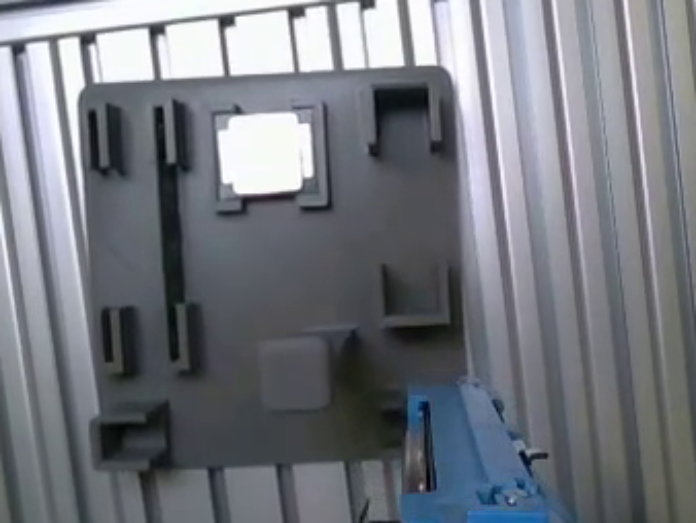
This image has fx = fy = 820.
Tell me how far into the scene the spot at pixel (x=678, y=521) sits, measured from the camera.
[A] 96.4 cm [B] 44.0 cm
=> [B]
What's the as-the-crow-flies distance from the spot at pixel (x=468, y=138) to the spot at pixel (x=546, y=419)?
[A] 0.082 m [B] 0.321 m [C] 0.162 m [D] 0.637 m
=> [C]
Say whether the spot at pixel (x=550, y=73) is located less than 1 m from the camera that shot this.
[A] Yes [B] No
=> [A]
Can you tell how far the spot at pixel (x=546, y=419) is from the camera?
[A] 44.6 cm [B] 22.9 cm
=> [A]
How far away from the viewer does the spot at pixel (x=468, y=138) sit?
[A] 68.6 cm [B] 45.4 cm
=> [B]
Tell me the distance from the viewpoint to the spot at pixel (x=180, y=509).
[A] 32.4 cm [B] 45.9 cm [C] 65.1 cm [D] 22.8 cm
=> [B]
